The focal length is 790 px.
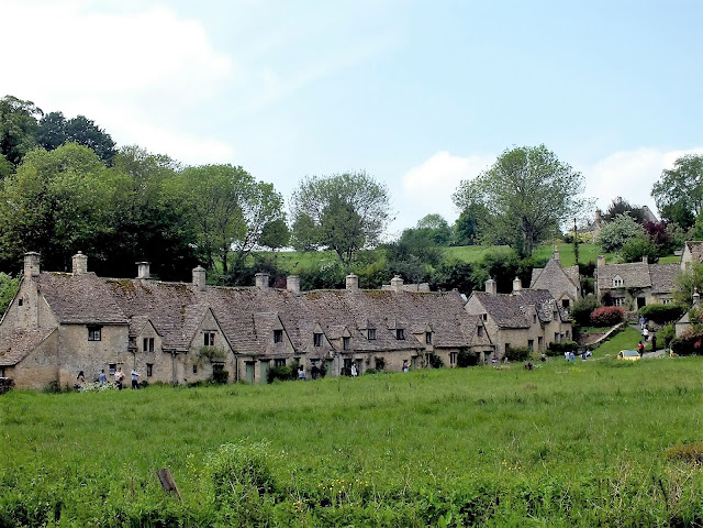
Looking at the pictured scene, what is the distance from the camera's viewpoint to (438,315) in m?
76.4

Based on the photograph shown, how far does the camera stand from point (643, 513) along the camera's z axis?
55.0ft

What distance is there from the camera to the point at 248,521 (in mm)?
17094

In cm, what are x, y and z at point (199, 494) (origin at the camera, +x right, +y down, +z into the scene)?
(-360, 545, 1862)

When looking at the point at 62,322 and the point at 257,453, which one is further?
the point at 62,322

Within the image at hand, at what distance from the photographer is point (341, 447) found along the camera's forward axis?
27172 mm

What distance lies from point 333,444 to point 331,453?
1.74 meters

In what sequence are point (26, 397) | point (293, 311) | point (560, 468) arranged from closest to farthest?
point (560, 468) < point (26, 397) < point (293, 311)

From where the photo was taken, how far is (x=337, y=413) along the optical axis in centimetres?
3466

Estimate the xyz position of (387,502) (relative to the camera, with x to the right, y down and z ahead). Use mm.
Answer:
(812, 5411, 17891)

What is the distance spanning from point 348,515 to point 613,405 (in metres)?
21.5

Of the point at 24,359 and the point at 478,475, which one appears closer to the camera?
the point at 478,475

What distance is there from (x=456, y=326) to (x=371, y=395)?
3663 centimetres

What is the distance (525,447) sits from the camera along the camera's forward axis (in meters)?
26.8

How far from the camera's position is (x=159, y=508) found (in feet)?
57.5

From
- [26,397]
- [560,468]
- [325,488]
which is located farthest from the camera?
[26,397]

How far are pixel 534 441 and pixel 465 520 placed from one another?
436 inches

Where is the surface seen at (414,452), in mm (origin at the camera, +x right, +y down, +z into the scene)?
(2109, 6289, 26250)

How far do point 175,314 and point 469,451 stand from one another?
37.0m

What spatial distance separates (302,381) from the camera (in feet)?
183

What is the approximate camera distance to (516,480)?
61.5 ft

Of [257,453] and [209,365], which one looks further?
[209,365]

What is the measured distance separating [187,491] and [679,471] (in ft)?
40.5
